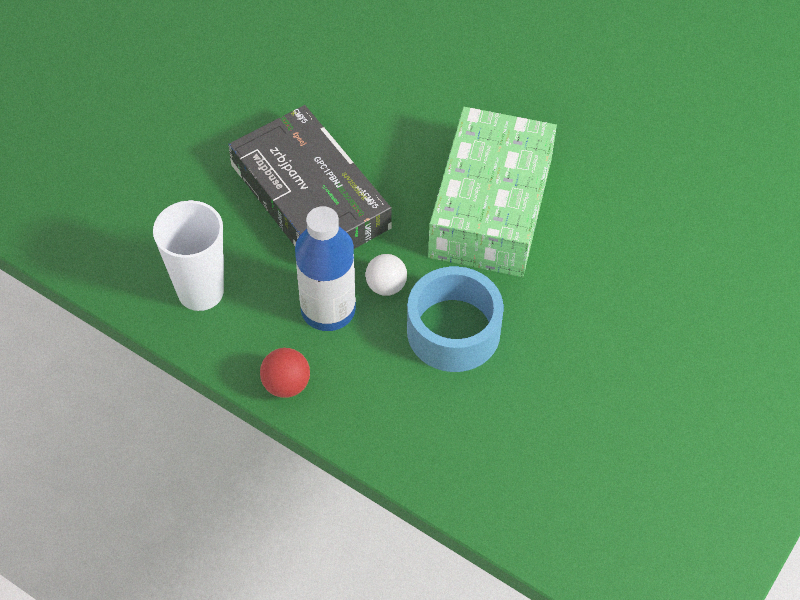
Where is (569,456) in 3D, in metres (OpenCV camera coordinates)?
(0.165, 0.152, 1.390)

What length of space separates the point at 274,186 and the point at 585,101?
0.378 metres

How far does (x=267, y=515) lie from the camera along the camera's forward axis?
7.482 ft

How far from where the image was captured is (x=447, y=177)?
149.1 cm

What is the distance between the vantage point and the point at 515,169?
4.911 ft

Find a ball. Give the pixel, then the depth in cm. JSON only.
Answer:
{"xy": [284, 372], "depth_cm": 138.4}

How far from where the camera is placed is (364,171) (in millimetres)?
1573

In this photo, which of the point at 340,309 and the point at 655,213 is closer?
the point at 340,309

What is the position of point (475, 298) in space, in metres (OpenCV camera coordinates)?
(0.077, -0.002, 1.469)

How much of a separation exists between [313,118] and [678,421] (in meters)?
0.510

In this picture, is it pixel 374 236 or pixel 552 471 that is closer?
pixel 552 471

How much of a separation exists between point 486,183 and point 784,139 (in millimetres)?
364

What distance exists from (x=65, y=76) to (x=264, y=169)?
292mm

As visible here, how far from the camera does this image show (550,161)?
1.567 meters

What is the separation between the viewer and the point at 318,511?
89.96 inches

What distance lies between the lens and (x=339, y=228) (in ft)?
4.494

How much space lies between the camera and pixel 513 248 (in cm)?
146.0
